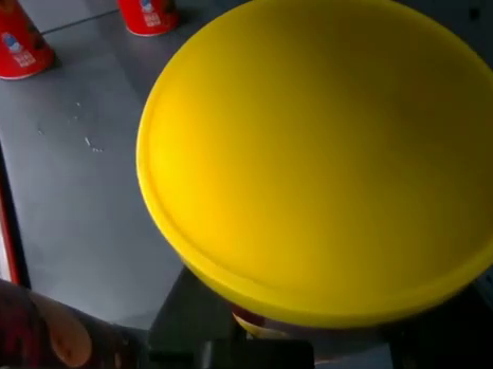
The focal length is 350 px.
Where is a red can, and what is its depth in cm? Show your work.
Position in the image: (161, 21)
Opposite edges: (123, 17), (178, 17)
Span in pixels = 178 - 123 = 55 px
Actual span ≈ 6.3 cm
Depth = focal length * actual span / span in pixels = 350 * 6.3 / 55 = 40.1 cm
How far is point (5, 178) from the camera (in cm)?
32.3
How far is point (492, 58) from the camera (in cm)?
18.2
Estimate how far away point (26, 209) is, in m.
0.304
